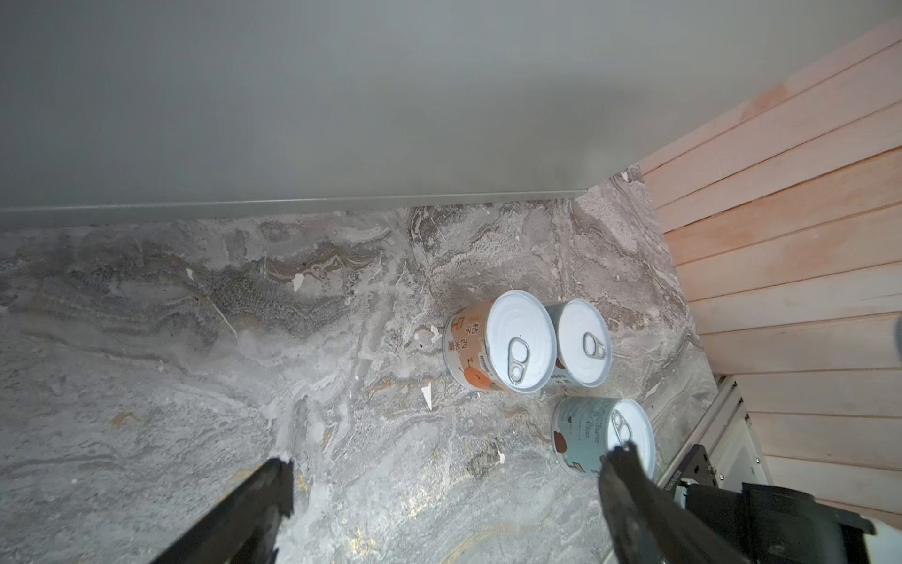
> Would you say the grey-labelled can seen at (x=580, y=327) is less than 40 centimetres from the gripper's fingertips? Yes or no?
Yes
